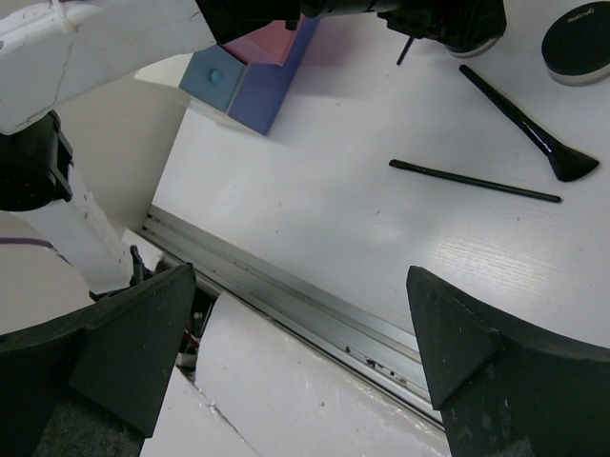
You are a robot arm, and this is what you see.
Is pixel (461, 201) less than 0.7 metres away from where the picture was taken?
Yes.

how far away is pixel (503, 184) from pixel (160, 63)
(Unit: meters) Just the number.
0.481

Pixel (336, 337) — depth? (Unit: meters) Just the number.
0.438

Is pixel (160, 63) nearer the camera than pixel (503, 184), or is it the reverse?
pixel (503, 184)

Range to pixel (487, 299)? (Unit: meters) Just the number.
0.335

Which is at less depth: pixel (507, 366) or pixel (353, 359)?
pixel (507, 366)

